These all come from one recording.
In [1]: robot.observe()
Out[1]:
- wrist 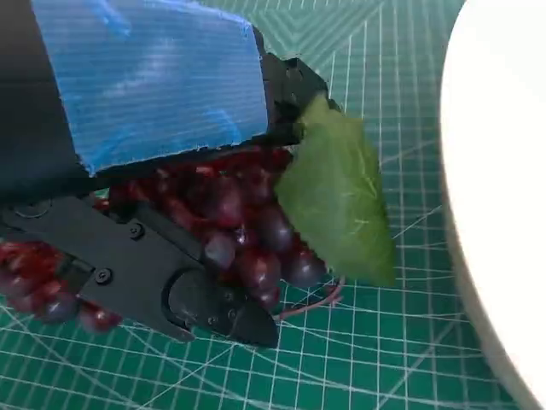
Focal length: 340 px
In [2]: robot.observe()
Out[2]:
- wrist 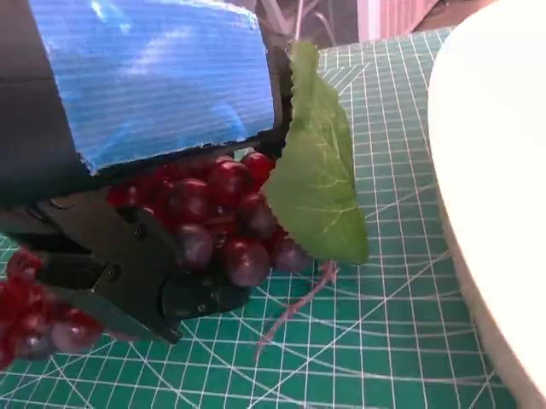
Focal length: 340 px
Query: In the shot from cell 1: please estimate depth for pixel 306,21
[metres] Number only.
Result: 0.254
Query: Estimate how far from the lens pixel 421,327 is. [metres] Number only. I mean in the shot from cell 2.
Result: 0.118
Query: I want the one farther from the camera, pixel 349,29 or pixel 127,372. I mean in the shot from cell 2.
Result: pixel 349,29
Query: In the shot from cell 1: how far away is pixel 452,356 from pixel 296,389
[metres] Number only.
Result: 0.057
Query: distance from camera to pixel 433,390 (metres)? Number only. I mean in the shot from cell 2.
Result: 0.104
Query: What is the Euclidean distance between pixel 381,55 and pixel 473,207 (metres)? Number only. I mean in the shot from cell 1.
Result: 0.157
